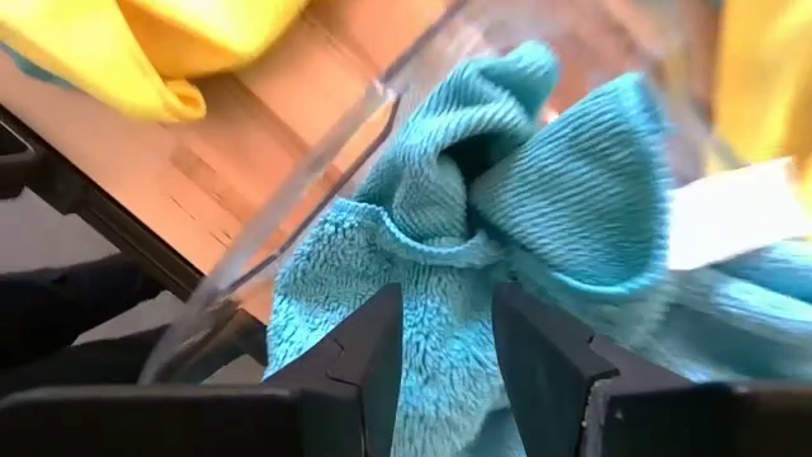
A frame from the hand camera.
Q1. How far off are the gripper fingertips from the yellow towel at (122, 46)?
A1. 144 millimeters

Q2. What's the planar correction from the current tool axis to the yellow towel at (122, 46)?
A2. left: 113 millimeters and up: 66 millimeters

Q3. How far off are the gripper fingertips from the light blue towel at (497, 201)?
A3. 31 millimeters

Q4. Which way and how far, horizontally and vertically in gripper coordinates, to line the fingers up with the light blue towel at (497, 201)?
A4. right: 13 millimeters and up: 22 millimeters

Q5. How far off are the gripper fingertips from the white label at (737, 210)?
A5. 74 millimeters

